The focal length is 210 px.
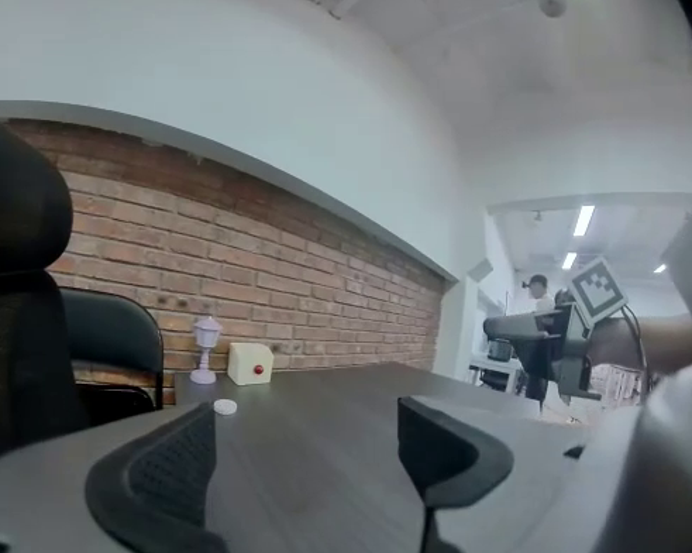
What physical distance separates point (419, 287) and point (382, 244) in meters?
0.52

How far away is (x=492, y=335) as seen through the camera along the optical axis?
0.26 meters

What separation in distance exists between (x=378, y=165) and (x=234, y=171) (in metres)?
0.68

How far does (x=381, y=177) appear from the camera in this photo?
1.02m

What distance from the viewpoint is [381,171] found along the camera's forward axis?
1021 mm

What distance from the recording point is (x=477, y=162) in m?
1.97

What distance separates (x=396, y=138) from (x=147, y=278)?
1401 millimetres

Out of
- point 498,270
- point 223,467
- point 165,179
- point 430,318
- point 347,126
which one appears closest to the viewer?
point 223,467

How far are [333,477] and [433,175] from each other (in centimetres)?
177.5

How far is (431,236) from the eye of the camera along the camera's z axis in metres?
1.40

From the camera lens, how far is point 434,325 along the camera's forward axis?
175.5 cm

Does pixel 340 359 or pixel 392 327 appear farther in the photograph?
pixel 392 327

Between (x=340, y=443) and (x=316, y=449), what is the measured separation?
0.06 meters

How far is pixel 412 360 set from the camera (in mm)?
1472

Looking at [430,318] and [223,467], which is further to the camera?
[430,318]

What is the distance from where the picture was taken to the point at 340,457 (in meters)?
0.31

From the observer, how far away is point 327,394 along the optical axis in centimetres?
60.7

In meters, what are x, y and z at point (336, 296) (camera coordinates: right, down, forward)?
(-0.044, 0.092, 0.962)

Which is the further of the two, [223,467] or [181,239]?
[181,239]

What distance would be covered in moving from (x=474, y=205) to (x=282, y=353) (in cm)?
209.7

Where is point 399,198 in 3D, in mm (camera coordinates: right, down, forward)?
(293, -421, 1127)

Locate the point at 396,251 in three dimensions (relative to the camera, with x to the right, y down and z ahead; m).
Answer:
(0.319, -0.156, 1.342)

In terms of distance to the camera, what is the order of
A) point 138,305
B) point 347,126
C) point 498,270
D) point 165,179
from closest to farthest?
point 138,305, point 165,179, point 347,126, point 498,270
